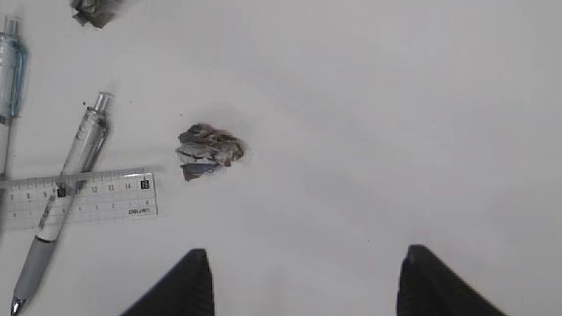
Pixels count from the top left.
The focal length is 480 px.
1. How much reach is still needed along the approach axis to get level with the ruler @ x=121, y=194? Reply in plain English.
Around 0.158m forward.
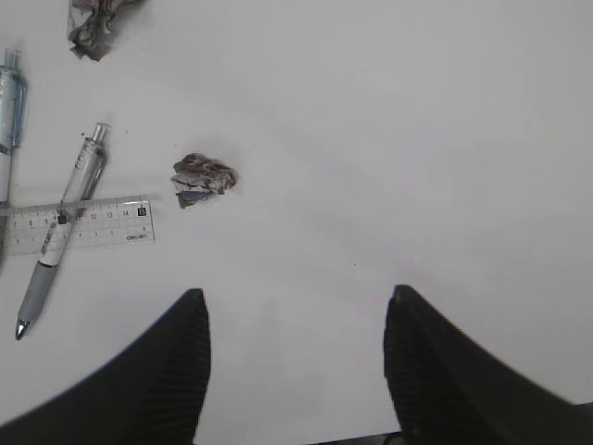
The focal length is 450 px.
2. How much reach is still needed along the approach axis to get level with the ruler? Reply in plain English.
Around 0.159m forward.
